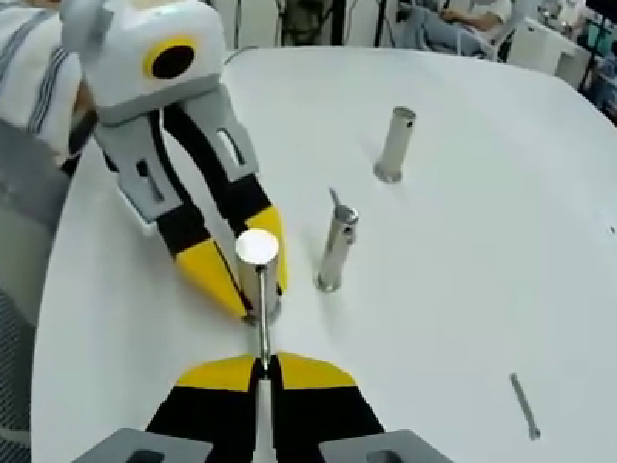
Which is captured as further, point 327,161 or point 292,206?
point 327,161

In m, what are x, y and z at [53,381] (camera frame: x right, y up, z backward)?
(-0.148, -0.096, -0.136)

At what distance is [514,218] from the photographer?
0.892 feet

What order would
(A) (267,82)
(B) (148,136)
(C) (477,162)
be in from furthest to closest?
(A) (267,82) → (C) (477,162) → (B) (148,136)

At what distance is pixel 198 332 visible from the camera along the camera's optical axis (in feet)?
0.58

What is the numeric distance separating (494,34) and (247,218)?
7.739 feet

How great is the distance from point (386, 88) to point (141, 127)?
35.4cm

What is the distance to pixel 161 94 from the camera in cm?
14.6

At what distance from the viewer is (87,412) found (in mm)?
132

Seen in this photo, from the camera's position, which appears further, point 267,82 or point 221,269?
point 267,82

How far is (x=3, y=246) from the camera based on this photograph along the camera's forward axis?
0.548 ft

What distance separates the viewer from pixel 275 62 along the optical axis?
17.27 inches

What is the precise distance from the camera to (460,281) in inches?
8.70

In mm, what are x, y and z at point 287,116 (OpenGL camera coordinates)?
(-20, 123, -336)

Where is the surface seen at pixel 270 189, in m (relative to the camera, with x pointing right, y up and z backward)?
(-0.030, 0.034, -0.261)

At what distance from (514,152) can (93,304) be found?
18.41 inches

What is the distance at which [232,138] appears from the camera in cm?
18.1

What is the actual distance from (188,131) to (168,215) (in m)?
0.06

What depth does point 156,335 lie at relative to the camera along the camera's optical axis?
17.2 cm

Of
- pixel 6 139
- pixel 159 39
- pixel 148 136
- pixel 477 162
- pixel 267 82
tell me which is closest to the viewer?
pixel 159 39

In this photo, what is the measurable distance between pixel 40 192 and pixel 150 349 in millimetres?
180

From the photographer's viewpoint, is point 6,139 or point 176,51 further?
point 6,139

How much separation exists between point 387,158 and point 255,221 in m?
0.14
